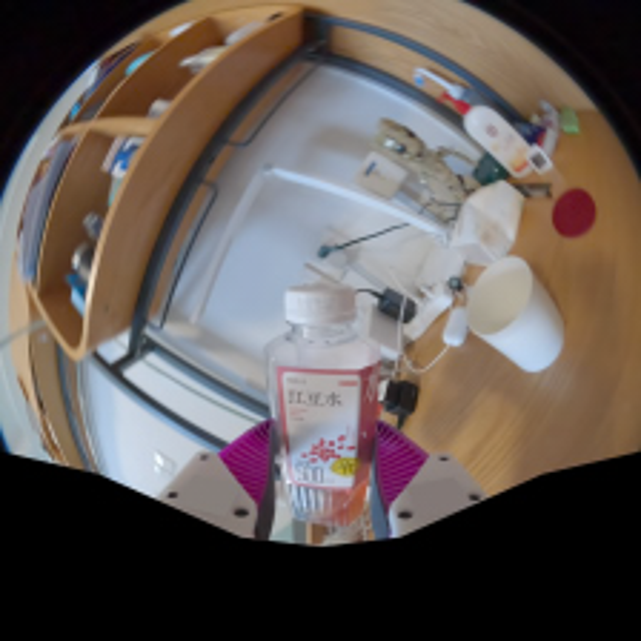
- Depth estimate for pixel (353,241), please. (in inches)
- approximately 16.3 in
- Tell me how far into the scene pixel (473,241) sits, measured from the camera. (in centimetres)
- approximately 27.9 cm
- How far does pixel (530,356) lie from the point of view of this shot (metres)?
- approximately 0.151 m
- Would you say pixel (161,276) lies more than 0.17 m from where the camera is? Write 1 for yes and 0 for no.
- 1
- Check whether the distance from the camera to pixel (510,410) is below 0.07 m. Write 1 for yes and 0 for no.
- 0
